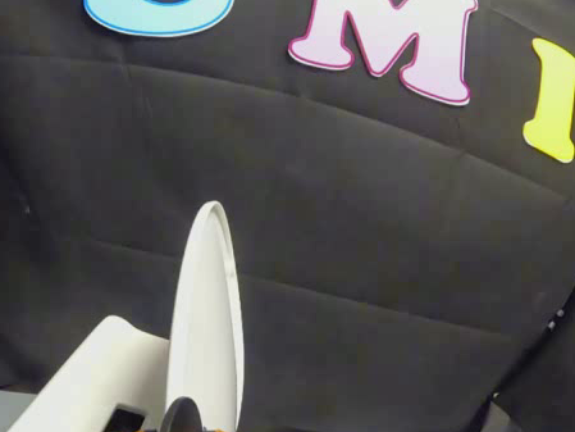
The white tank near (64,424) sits 12in from the camera.
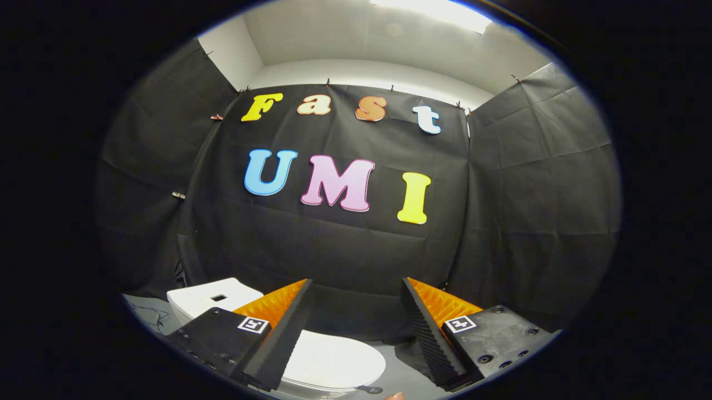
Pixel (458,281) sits 33in from the camera.
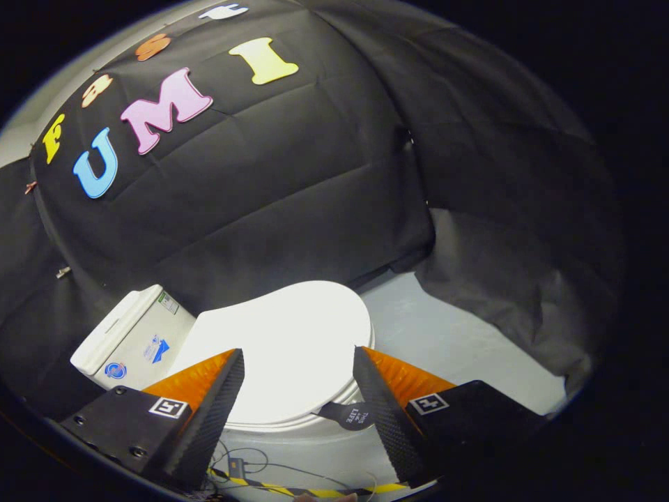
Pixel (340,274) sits 41in from the camera.
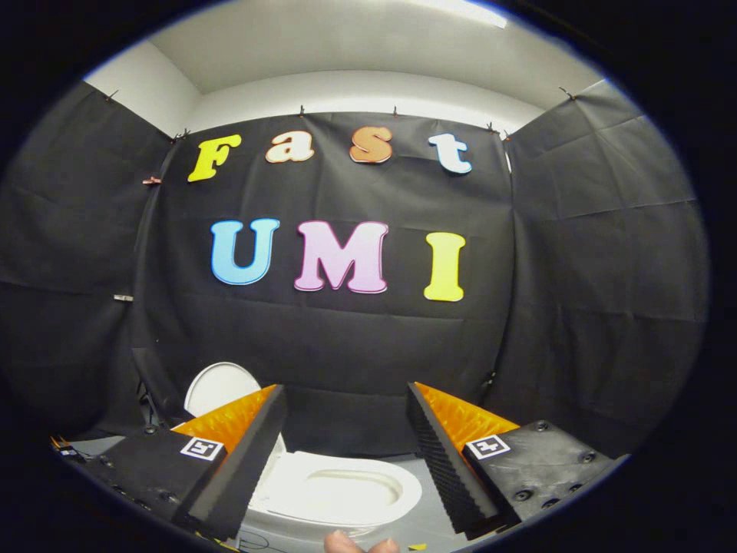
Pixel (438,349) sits 38in from the camera.
